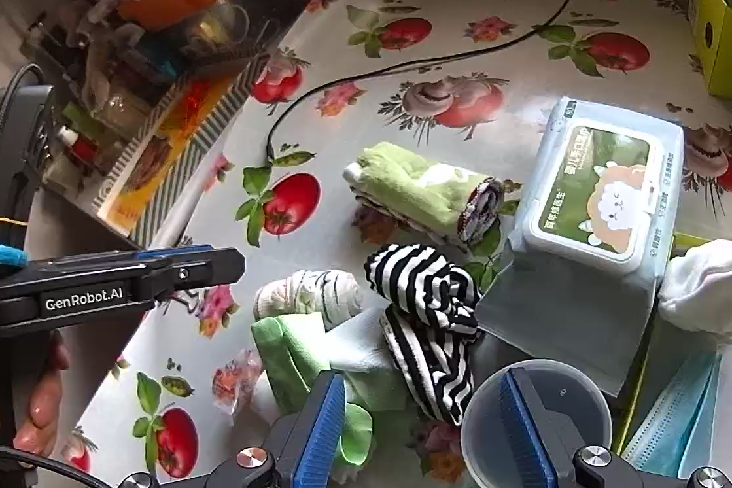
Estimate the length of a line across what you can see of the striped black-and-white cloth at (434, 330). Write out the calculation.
True span ≈ 4.9 cm
Edges: (388, 345), (475, 318)
Span in pixels = √((475 - 388)² + (345 - 318)²) = 91 px
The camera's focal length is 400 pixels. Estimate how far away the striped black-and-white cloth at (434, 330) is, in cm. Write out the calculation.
Depth = focal length · true span / span in pixels = 400 · 4.9 / 91 = 21.5 cm
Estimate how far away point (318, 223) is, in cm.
34.1
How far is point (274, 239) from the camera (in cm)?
35.2
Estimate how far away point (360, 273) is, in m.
0.306
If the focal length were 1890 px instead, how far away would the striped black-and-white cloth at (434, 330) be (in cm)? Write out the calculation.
Depth = focal length · true span / span in pixels = 1890 · 4.9 / 91 = 101.8 cm
